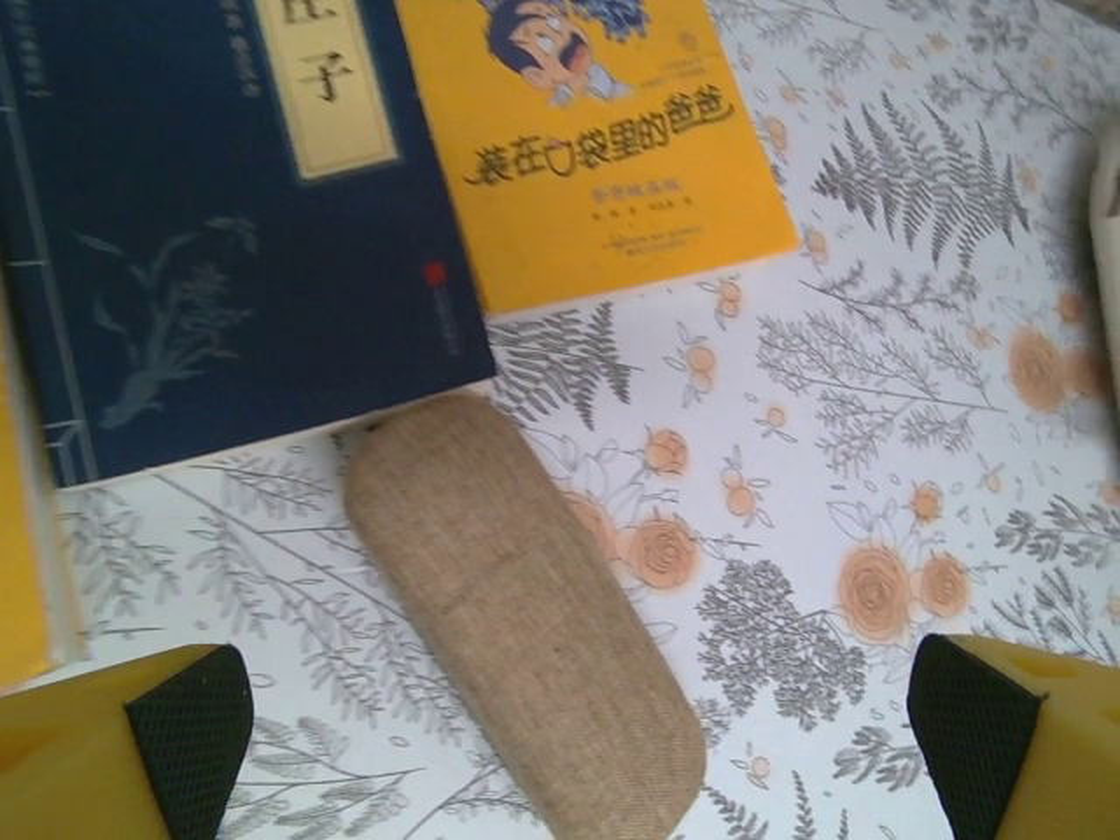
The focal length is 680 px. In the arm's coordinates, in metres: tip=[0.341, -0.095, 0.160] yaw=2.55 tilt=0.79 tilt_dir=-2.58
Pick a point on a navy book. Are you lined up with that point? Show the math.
Navy book: at (195, 210)
Going straight down, the gripper lands at: (425, 634)
Gap right in the image ≈ -0.075 m
Gap up in the image ≈ 0.126 m
Image right, in the arm's axes = (cos(yaw), sin(yaw)) = (cos(2.55), sin(2.55)) = (-0.830, 0.558)
Image up, in the arm's axes = (-sin(yaw), cos(yaw)) = (-0.558, -0.830)
Move = gap right * image right + gap up * image up = -0.075 * (-0.830, 0.558) + 0.126 * (-0.558, -0.830) = (-0.008, -0.146) m
Target = tip + move = (0.341, -0.095) + (-0.008, -0.146) = (0.333, -0.241) m
Length of the move = sqrt((-0.008)^2 + (-0.146)^2) = 0.146 m
Lined up (within 0.02 m)? 0.146 >= 0.02, so no
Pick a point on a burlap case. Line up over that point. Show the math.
Burlap case: at (527, 632)
Going straight down, the gripper lands at: (425, 634)
Gap right in the image ≈ 0.029 m
Gap up in the image ≈ 0.000 m
Image right, in the arm's axes = (cos(yaw), sin(yaw)) = (cos(2.55), sin(2.55)) = (-0.830, 0.558)
Image up, in the arm's axes = (-sin(yaw), cos(yaw)) = (-0.558, -0.830)
Move = gap right * image right + gap up * image up = 0.029 * (-0.830, 0.558) + 0.000 * (-0.558, -0.830) = (-0.024, 0.016) m
Target = tip + move = (0.341, -0.095) + (-0.024, 0.016) = (0.317, -0.079) m
Length of the move = sqrt((-0.024)^2 + 0.016^2) = 0.029 m
Lined up before moving (within 0.02 m)? 0.029 >= 0.02, so no
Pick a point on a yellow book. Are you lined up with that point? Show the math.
Yellow book: at (578, 123)
Going straight down, the gripper lands at: (425, 634)
Gap right in the image ≈ 0.055 m
Gap up in the image ≈ 0.195 m
Image right, in the arm's axes = (cos(yaw), sin(yaw)) = (cos(2.55), sin(2.55)) = (-0.830, 0.558)
Image up, in the arm's axes = (-sin(yaw), cos(yaw)) = (-0.558, -0.830)
Move = gap right * image right + gap up * image up = 0.055 * (-0.830, 0.558) + 0.195 * (-0.558, -0.830) = (-0.154, -0.131) m
Target = tip + move = (0.341, -0.095) + (-0.154, -0.131) = (0.187, -0.226) m
Length of the move = sqrt((-0.154)^2 + (-0.131)^2) = 0.202 m
Lined up (within 0.02 m)? 0.202 >= 0.02, so no
